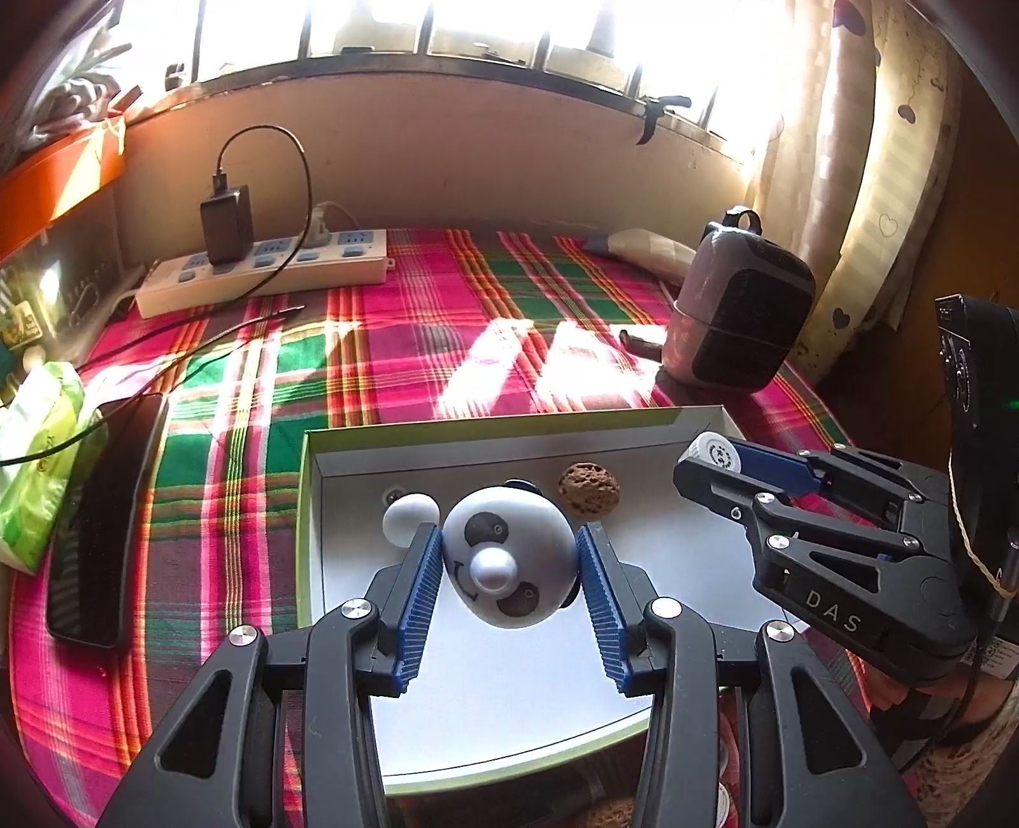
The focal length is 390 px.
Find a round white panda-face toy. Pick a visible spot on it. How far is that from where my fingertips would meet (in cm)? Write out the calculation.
Where the fingertips would meet: at (508, 535), depth ≈ 13.1 cm
Round white panda-face toy: at (507, 541), depth ≈ 11.0 cm
Ahead = object depth - fingertip depth = 11.0 - 13.1 = -2.1 cm
Right of the fingertips ≈ 0.0 cm
Down from the fingertips ≈ -0.4 cm
Distance = √(ahead² + right² + down²) = √((-2.1)² + 0.0² + (-0.4)²) = 2.1 cm
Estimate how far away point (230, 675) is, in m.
0.051
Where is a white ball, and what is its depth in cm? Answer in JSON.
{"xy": [415, 510], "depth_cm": 15.5}
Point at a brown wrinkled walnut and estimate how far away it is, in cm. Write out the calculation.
Location: (589, 490)
Edges: (567, 468), (610, 511)
Apparent size = √((610 - 567)² + (511 - 468)²) = 61 px
Physical size ≈ 2.9 cm
Depth = focal length · physical size / apparent size = 390 · 2.9 / 61 = 18.5 cm
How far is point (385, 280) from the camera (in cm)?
31.8
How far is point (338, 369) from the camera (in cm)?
23.4
